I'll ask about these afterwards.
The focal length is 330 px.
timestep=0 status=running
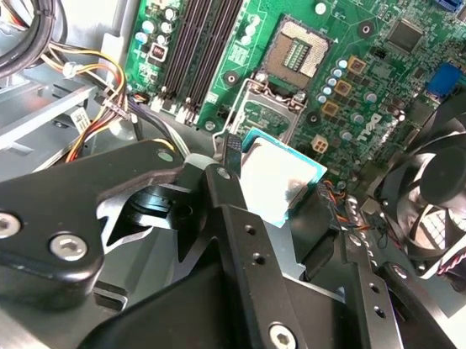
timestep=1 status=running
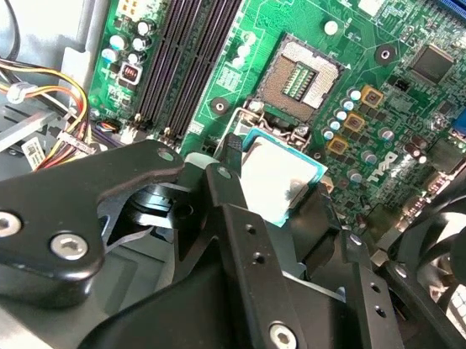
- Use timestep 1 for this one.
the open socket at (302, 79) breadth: 0.041 m.
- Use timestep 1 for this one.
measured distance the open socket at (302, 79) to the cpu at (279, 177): 0.090 m.
